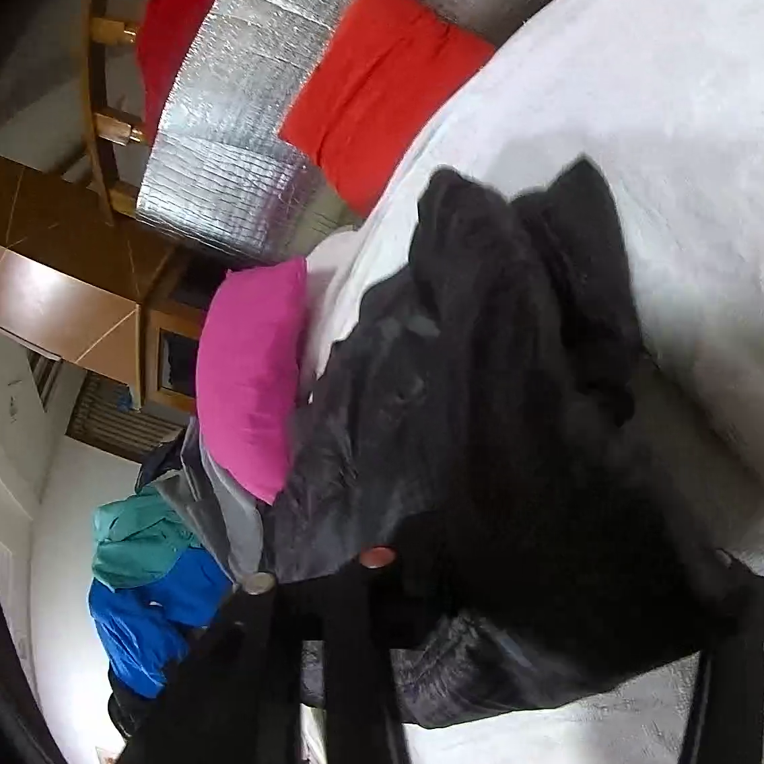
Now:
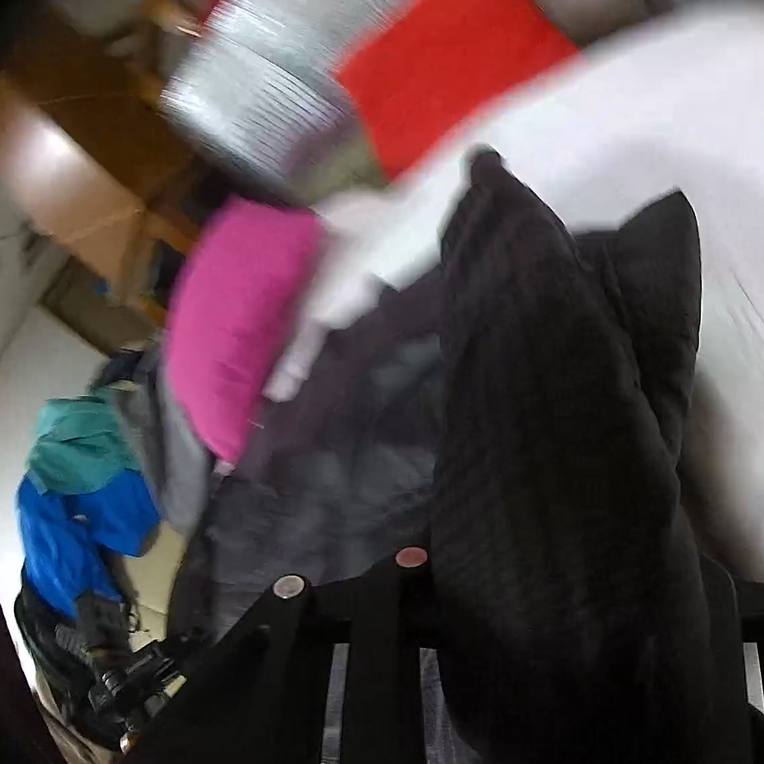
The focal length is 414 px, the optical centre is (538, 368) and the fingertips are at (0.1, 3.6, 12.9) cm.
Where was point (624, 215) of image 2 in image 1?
[549, 179]
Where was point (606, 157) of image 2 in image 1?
[527, 134]
